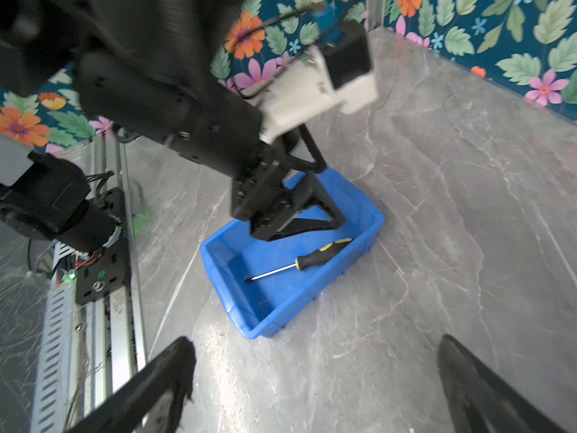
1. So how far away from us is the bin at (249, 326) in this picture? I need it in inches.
10.6 inches, roughly.
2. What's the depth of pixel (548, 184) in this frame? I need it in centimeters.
I'd say 31.2 centimeters.
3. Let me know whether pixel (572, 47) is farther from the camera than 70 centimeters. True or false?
False.
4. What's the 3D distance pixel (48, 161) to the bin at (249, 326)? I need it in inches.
I get 12.4 inches.
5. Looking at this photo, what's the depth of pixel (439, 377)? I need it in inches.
It's roughly 9.5 inches from the lens.
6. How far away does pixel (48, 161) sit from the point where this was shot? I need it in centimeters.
Somewhere near 33.2 centimeters.
